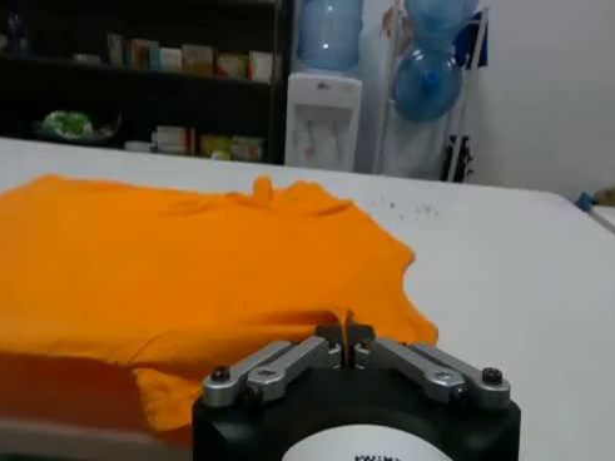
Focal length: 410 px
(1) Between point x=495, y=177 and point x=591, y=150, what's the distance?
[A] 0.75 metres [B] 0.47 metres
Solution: B
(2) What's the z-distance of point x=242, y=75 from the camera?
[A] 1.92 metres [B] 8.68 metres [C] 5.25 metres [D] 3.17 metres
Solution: A
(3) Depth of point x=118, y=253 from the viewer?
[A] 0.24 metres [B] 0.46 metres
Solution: B
